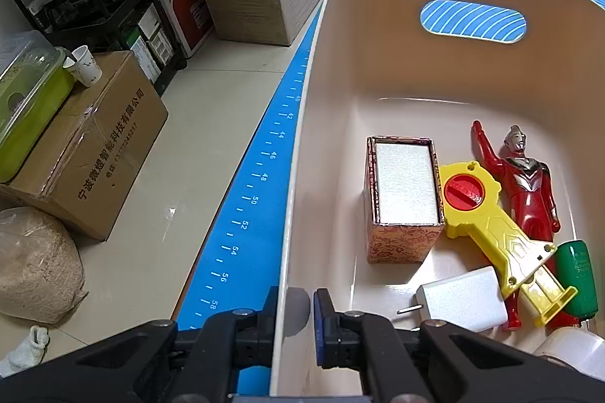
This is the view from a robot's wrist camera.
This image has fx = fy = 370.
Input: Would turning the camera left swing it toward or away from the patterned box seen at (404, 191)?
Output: away from
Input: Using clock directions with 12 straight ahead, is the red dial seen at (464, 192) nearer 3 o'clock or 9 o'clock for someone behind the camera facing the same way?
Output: 3 o'clock
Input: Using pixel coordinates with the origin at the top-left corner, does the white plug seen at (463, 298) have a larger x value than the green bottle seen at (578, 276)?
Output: no
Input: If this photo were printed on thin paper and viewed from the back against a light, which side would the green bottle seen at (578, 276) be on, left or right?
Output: left
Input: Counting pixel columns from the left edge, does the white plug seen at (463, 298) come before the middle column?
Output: no
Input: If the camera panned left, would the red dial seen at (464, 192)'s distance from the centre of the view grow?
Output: yes
